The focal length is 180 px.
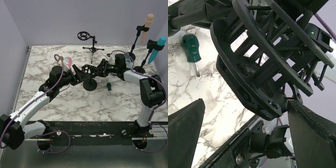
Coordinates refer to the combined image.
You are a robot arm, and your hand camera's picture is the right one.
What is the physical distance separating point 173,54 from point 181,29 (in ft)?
0.204

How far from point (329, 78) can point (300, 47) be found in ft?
0.738

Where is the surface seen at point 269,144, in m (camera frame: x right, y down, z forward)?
(0.051, 0.177, 0.526)

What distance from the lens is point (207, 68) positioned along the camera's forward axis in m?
0.452

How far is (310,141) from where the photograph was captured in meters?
0.092

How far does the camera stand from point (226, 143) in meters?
0.498

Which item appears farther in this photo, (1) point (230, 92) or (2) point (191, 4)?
(1) point (230, 92)

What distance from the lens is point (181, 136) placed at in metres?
0.103

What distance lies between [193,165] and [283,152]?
0.243 metres

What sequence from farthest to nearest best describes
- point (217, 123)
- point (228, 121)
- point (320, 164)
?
1. point (228, 121)
2. point (217, 123)
3. point (320, 164)

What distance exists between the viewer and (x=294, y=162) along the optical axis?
3.047 ft

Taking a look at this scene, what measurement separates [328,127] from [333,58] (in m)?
0.249

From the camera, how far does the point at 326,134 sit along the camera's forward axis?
0.077 metres

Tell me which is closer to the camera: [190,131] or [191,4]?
[190,131]

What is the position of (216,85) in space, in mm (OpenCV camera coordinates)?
(-94, 5, 476)

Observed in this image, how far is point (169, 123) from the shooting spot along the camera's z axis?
0.306 ft

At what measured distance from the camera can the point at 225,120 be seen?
50.2 centimetres
